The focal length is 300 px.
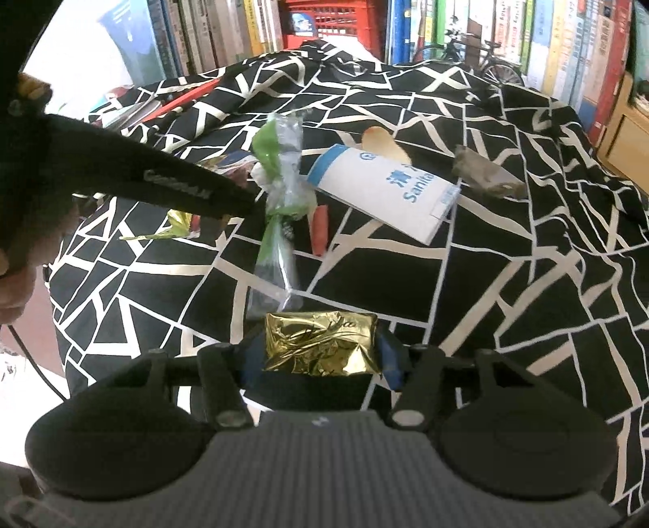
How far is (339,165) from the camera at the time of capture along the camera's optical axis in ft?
0.801

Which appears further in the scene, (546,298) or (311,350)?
(546,298)

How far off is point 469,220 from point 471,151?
0.062m

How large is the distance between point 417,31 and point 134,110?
0.439 metres

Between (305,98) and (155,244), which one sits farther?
(305,98)

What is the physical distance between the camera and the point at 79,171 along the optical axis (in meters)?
0.063

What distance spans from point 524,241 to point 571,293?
54mm

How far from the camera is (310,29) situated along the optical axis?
1.493 ft

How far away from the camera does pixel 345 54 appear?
393 mm

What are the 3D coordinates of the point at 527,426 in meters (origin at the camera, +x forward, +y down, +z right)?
(0.045, 0.035, 0.043)

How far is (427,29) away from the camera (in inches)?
13.10

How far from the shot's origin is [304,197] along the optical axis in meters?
0.224

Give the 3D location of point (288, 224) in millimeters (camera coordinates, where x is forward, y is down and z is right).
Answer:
(218, -25, -24)

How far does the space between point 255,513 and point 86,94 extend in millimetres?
604

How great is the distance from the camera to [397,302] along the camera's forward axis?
184 mm

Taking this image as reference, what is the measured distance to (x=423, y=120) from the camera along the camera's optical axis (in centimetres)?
30.1

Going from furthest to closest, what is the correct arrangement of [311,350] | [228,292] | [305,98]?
[305,98] → [228,292] → [311,350]
